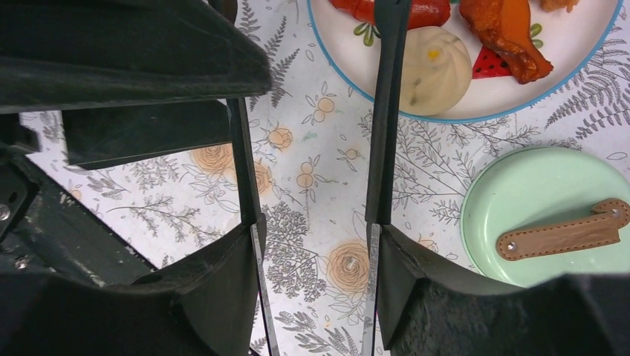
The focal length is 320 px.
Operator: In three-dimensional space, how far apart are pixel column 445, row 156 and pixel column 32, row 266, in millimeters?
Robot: ~372 mm.
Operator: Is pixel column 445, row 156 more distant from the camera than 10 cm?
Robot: Yes.
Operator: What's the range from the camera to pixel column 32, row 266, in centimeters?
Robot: ~29.0 cm.
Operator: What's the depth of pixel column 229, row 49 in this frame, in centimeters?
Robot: ~9.1 cm.
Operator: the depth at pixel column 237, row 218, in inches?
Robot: ~10.4 in.
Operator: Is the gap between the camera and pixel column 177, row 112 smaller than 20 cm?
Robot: Yes.
